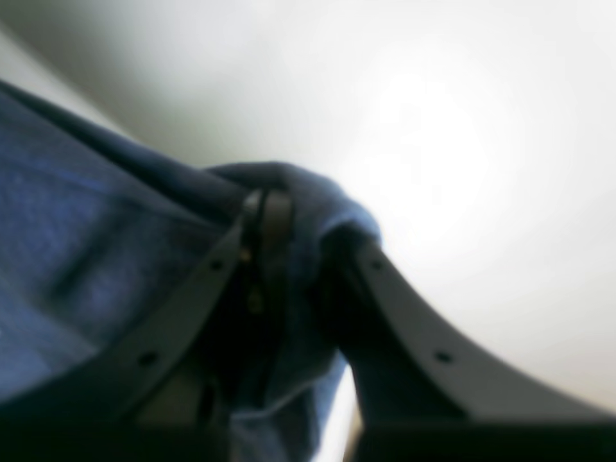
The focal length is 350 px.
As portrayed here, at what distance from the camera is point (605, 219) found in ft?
1.269

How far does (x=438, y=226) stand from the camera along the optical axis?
0.393 metres

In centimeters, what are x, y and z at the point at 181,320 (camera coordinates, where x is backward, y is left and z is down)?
(-6.6, 2.4, 1.7)

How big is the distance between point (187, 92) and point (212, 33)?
59 mm

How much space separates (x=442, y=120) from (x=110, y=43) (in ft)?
1.068

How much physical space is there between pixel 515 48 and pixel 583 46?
61 mm

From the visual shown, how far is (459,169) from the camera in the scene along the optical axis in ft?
1.209

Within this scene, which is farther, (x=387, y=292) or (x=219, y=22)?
(x=219, y=22)

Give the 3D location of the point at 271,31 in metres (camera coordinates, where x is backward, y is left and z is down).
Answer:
(-0.319, 0.033, -0.182)

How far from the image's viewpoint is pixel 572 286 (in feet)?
1.379

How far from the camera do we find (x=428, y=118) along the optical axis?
13.74 inches

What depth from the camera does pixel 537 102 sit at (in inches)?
13.49

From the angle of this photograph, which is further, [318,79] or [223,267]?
[318,79]

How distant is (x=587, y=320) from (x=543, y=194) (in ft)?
0.615

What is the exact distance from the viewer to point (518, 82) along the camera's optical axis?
0.335 meters

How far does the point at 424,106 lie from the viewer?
0.345 metres

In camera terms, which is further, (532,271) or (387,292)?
(532,271)

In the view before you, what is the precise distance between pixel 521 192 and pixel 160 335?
0.407m

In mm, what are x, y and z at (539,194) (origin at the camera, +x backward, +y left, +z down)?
(-377, -245, -39)

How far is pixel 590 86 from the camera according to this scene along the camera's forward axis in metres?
0.335

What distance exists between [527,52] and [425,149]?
0.120 metres
